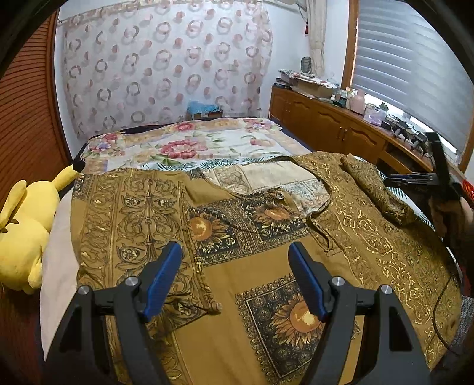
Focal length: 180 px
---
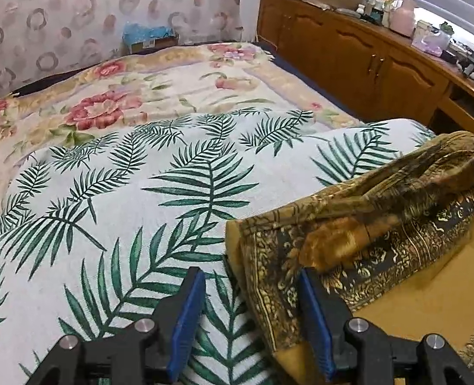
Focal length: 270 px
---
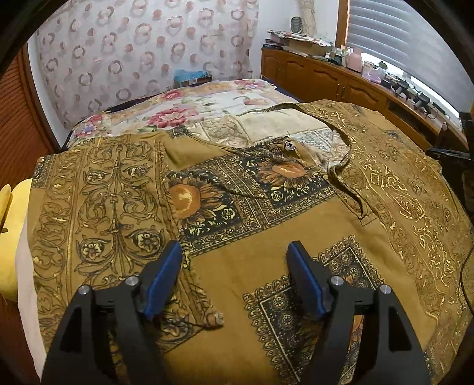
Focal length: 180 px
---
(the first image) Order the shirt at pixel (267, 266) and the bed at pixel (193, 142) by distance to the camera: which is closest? the shirt
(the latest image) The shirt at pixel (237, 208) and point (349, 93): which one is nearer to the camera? It's the shirt at pixel (237, 208).
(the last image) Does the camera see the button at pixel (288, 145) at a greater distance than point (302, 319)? yep
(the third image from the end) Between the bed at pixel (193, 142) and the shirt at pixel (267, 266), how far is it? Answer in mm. My estimate is 954 mm.
